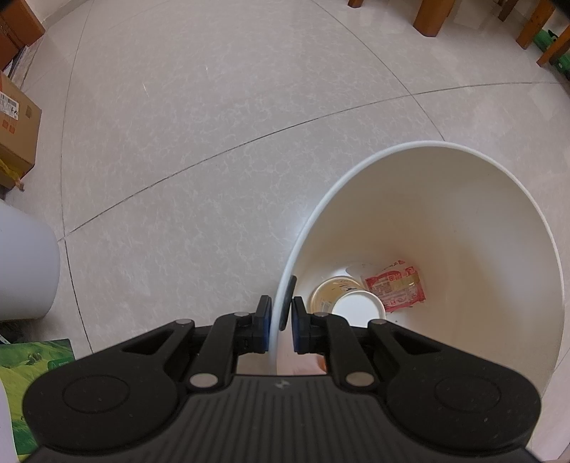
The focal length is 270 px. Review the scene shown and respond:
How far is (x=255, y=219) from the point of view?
0.41m

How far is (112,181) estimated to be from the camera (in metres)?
0.42

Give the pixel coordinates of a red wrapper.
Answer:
(394, 288)

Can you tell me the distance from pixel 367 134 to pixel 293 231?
22.7 cm

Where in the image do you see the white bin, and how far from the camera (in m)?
(427, 146), 0.140 m

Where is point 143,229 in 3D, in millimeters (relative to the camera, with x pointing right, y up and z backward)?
(-230, 23, -406)

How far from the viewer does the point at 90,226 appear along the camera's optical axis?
40.6 cm

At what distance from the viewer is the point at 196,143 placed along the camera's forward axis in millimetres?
439

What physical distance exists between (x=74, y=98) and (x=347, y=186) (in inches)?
29.87

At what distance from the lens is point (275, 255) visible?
40.2cm

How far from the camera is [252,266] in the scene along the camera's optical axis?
1.309 feet

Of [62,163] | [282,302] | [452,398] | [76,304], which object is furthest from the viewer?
[62,163]

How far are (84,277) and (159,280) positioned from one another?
0.16m

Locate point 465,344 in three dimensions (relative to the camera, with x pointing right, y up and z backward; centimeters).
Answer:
(19.0, -10.5, -22.3)

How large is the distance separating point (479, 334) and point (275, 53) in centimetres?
61.5

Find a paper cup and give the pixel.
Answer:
(347, 300)

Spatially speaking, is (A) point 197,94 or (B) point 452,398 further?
(A) point 197,94

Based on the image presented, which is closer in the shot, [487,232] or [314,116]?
[487,232]

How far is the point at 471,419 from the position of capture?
0.04 metres

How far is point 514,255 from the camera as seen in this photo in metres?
0.17

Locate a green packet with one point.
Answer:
[28, 359]

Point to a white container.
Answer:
[25, 263]
